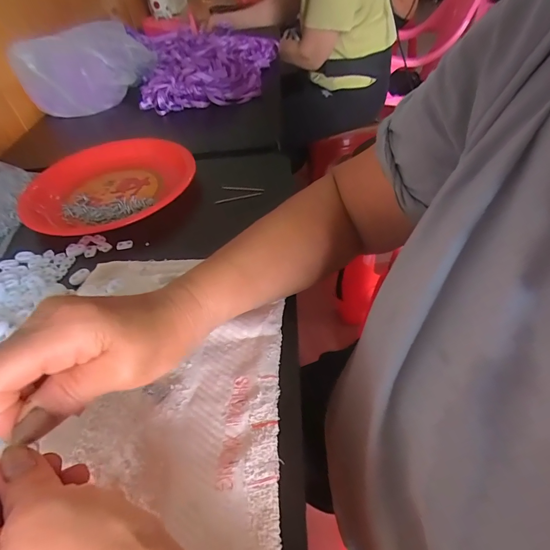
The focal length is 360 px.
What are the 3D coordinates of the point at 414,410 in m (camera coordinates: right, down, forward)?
(0.082, 0.079, 0.213)

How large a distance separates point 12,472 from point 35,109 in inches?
29.16

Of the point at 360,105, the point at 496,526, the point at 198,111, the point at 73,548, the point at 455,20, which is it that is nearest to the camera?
the point at 73,548

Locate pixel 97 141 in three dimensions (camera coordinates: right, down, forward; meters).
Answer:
(-0.377, -0.283, 0.775)

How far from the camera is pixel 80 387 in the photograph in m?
0.197

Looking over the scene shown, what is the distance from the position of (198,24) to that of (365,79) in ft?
2.039

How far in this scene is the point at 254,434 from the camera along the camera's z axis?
251mm

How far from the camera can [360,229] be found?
14.59 inches

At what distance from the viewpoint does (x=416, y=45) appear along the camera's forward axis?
2.032m

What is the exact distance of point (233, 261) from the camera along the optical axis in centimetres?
28.1

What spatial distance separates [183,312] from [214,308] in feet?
0.093

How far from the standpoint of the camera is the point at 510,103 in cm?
19.4

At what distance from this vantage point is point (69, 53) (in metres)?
0.583

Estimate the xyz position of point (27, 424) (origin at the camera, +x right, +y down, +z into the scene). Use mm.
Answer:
(-130, 79, 192)

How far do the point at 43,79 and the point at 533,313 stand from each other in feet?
2.502

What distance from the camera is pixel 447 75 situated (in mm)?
223

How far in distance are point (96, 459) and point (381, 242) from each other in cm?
31.5

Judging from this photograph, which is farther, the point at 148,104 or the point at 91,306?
the point at 148,104

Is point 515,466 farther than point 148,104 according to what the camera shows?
No

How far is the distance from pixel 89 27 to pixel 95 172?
333 mm

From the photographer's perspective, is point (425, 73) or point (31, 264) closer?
point (31, 264)

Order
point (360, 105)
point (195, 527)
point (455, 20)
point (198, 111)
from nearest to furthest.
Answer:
point (195, 527), point (198, 111), point (360, 105), point (455, 20)

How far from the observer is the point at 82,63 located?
62.9cm
